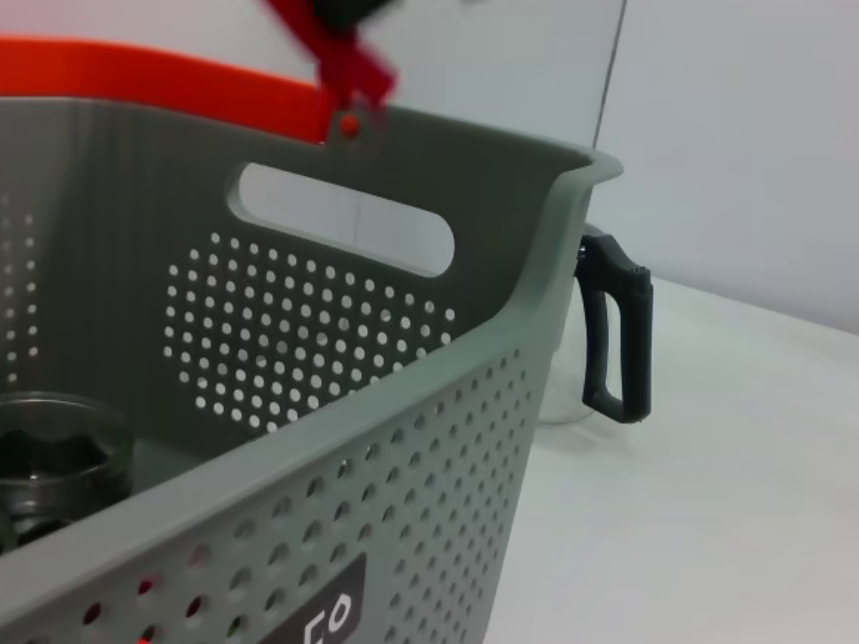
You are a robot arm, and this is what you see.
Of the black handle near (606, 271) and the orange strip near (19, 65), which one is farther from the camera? the black handle
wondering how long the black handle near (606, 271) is 0.105 m
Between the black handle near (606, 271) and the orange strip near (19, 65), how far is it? 0.303 m
